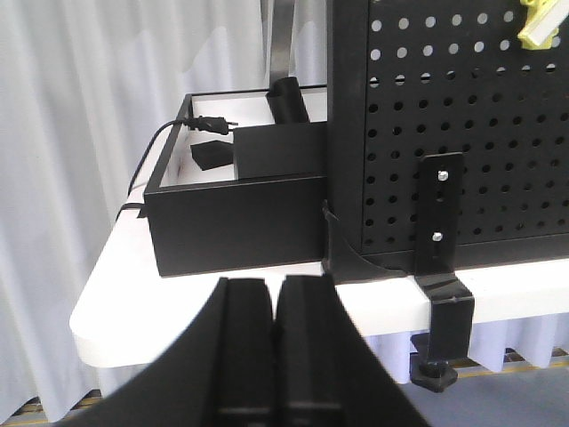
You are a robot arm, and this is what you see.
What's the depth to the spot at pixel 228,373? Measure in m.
Around 0.076 meters.
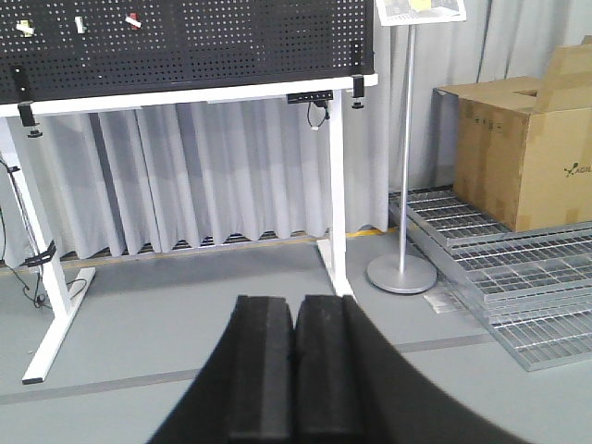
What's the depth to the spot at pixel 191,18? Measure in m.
Around 1.172 meters.
